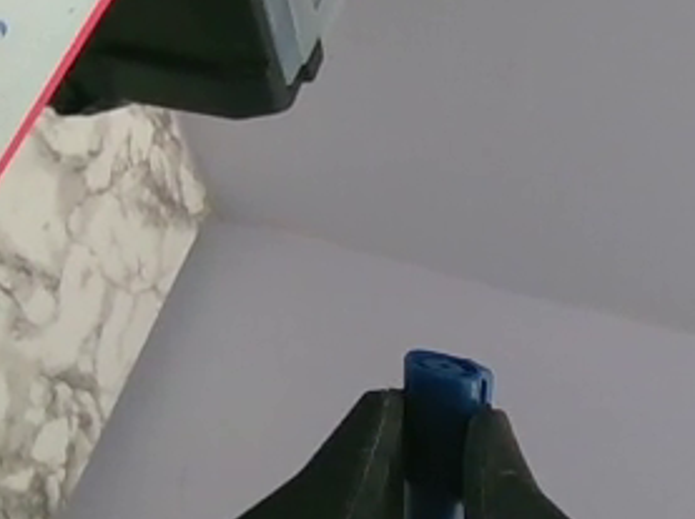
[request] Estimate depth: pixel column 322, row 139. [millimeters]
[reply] 836 mm
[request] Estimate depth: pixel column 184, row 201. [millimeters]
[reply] 919 mm
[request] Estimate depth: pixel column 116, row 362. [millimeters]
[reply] 864 mm
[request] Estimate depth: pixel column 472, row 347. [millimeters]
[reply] 910 mm
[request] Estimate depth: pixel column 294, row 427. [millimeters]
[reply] 885 mm
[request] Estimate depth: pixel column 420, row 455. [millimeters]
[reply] 141 mm
